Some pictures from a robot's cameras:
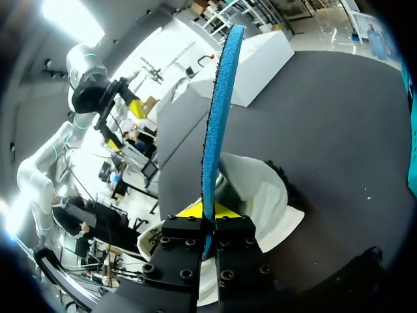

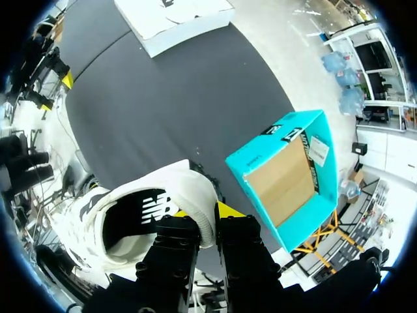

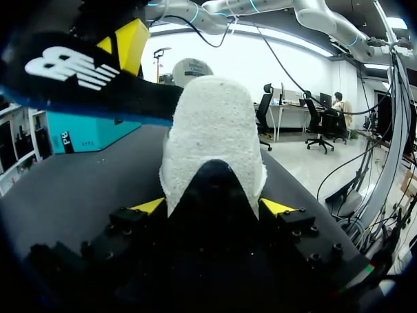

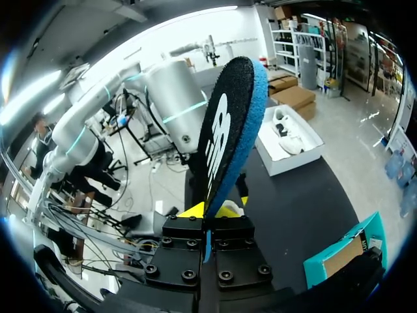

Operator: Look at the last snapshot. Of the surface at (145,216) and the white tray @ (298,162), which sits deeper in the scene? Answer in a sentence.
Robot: Ranking the surface at (145,216) and the white tray @ (298,162) by depth, the farther comes out as the surface at (145,216).
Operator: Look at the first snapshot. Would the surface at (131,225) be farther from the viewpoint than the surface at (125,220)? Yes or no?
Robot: yes
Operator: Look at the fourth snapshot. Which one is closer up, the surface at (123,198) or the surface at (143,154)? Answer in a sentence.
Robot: Of the surface at (143,154) and the surface at (123,198), the one nearer the lens is the surface at (123,198).
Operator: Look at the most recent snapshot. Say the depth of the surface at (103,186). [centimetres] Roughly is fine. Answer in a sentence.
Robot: Measured from the camera, the surface at (103,186) is 195 centimetres away.
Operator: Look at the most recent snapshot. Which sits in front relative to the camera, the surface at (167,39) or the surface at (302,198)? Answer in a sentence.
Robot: Looking at the surface at (167,39) and the surface at (302,198), the camera sits closer to the surface at (302,198).
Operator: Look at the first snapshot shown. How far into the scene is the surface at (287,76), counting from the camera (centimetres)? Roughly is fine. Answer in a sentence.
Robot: The distance from the camera to the surface at (287,76) comes out to 28 centimetres.
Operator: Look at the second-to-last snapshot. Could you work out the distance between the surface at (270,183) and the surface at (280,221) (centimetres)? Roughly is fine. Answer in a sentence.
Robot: The straight-line distance between the surface at (270,183) and the surface at (280,221) is 12 centimetres.
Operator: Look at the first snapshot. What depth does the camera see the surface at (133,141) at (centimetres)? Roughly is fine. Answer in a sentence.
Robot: Looking through the camera, the surface at (133,141) is about 355 centimetres away.
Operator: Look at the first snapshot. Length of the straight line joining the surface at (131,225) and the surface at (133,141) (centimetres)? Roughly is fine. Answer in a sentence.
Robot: The distance from the surface at (131,225) to the surface at (133,141) is 231 centimetres.
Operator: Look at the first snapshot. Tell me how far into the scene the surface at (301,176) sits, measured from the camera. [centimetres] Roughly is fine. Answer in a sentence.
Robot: Along the camera's viewing axis, the surface at (301,176) is 16 centimetres out.
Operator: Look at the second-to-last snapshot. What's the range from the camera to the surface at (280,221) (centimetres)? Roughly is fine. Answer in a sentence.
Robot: The surface at (280,221) sits 7 centimetres from the camera.
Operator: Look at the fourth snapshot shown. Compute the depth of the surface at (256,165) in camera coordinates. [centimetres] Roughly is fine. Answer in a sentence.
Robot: Measured from the camera, the surface at (256,165) is 61 centimetres away.
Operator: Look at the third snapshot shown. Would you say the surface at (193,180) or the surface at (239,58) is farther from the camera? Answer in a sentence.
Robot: Between the surface at (193,180) and the surface at (239,58), the more distant from the lens is the surface at (239,58).
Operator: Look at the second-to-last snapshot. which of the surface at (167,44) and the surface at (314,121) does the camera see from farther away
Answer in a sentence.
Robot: Of the pair the surface at (167,44) and the surface at (314,121), the one farther out is the surface at (167,44).
